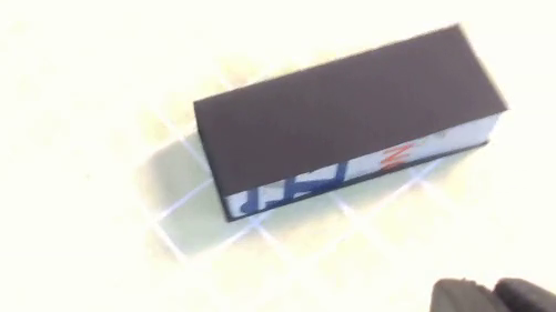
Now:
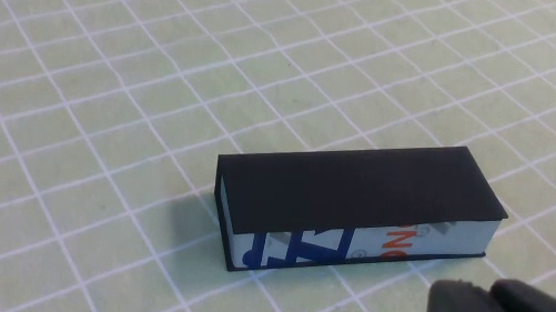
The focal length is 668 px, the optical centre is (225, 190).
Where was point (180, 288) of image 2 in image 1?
[183, 251]
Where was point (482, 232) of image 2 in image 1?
[483, 125]
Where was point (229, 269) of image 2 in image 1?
[228, 220]
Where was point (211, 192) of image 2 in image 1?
[195, 133]
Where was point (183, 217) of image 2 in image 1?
[171, 169]
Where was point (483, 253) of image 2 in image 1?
[486, 141]
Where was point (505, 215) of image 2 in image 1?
[506, 108]
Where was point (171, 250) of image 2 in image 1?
[166, 211]
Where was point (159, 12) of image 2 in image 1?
out of view
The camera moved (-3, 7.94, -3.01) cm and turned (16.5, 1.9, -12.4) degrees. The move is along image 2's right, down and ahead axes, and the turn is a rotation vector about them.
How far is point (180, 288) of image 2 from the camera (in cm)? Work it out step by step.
In image 1: (183, 251)
Lens distortion: small
With the camera's turn undone = (183, 251) rotated by (-16.5, -1.9, 12.4) degrees = (122, 441)
Shift in y = 441 − 288 = 153 px
Pixels from centre = 441 − 190 = 251 px
Depth = (focal length × move down − pixels from centre × move ahead) / shift = (668 × 7.94 − 251 × (-3.01)) / 153 = (5303.92 − (-755.51)) / 153 = 6059.43 / 153 = 39.6 cm
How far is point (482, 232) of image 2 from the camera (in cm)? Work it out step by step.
In image 1: (483, 125)
Lens distortion: small
With the camera's turn undone = (483, 125) rotated by (-16.5, -1.9, 12.4) degrees = (451, 373)
Shift in y = 373 − 232 = 141 px
Pixels from centre = 373 − 190 = 183 px
Depth = (focal length × move down − pixels from centre × move ahead) / shift = (668 × 7.94 − 183 × (-3.01)) / 141 = (5303.92 − (-550.83)) / 141 = 5854.75 / 141 = 41.5 cm
